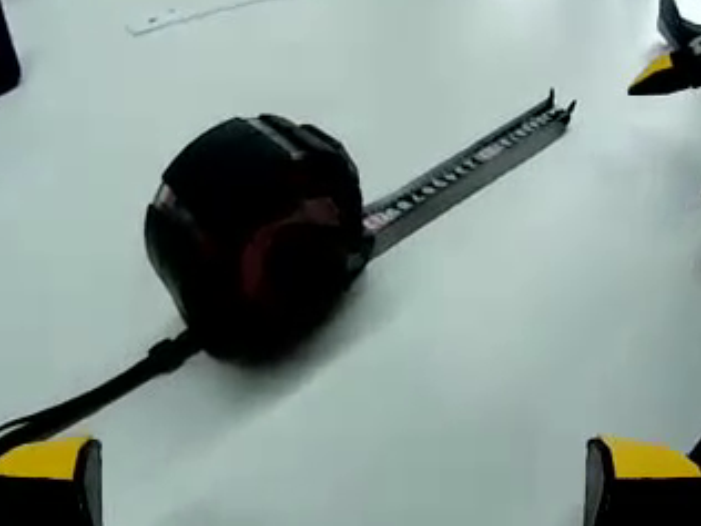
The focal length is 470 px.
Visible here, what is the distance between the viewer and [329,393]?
188 millimetres

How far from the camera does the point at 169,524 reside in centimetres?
14.5

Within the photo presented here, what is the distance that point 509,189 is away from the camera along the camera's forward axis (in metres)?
0.282

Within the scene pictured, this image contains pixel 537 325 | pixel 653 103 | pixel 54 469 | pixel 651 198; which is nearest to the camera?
pixel 54 469

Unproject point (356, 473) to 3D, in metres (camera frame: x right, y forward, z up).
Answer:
(0.002, 0.166, -0.081)

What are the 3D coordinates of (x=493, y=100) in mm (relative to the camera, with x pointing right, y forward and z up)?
(119, 361, 134)

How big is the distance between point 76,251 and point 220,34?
11.92 inches

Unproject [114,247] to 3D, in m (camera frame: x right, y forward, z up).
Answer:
(-0.128, 0.231, 0.007)

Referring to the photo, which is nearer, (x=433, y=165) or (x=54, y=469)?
(x=54, y=469)

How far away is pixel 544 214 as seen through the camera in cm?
26.9

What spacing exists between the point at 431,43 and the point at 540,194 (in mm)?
239

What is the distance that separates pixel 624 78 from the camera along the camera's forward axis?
1.441 ft

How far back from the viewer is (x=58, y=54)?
399 mm

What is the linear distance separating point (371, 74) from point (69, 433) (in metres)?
0.343

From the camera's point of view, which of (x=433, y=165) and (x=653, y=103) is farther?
(x=653, y=103)

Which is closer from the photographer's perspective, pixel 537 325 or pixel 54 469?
pixel 54 469

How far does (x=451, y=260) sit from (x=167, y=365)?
0.484ft

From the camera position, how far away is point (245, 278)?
157 mm

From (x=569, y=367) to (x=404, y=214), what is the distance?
11.7 centimetres

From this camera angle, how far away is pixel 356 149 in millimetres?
300

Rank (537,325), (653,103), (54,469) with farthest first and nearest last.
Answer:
1. (653,103)
2. (537,325)
3. (54,469)

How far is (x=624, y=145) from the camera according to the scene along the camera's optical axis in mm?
336

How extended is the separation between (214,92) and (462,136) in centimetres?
19.6
